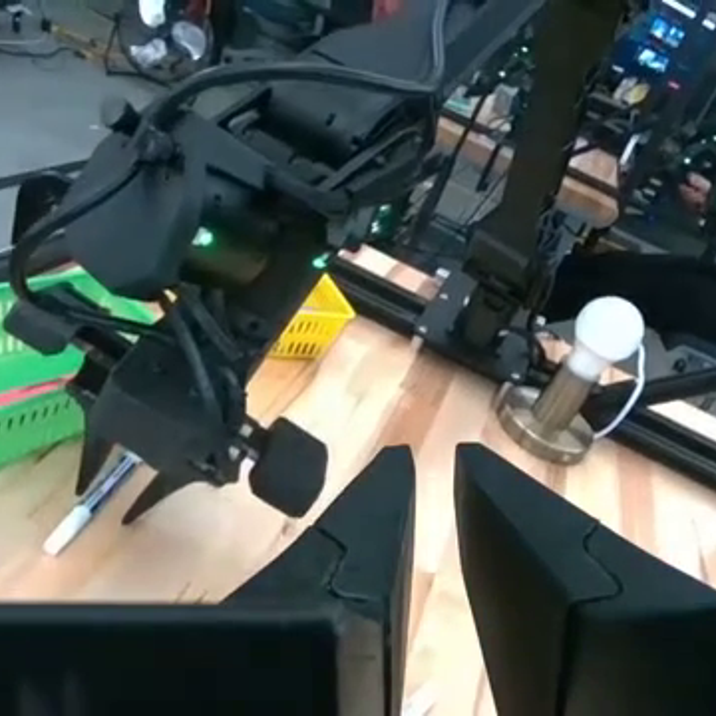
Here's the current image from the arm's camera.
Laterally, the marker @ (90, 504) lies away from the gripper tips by 18.1 centimeters to the left.
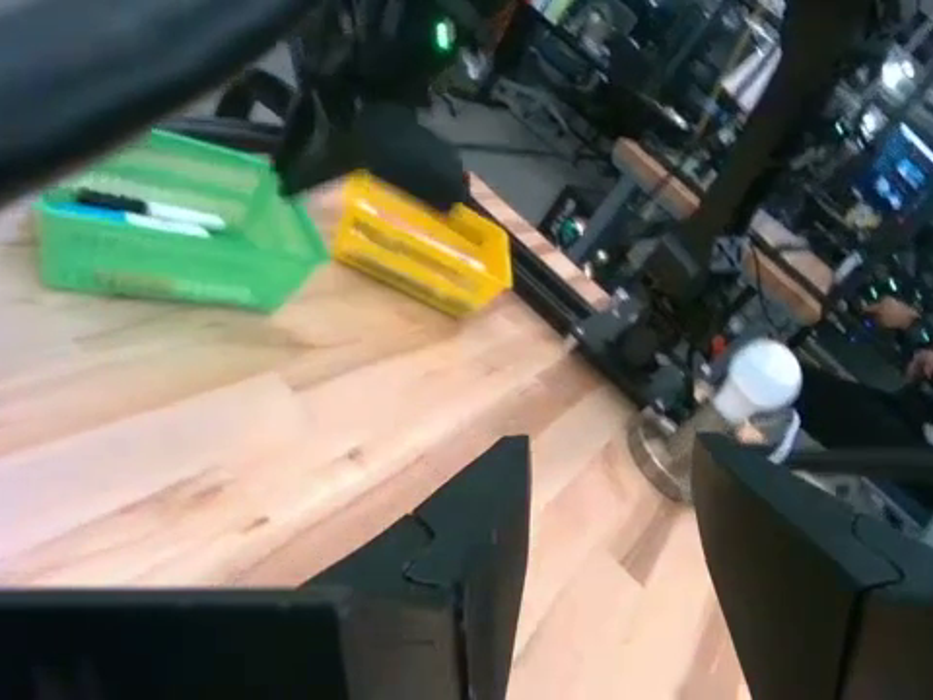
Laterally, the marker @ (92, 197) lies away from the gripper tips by 29.7 centimeters to the left.
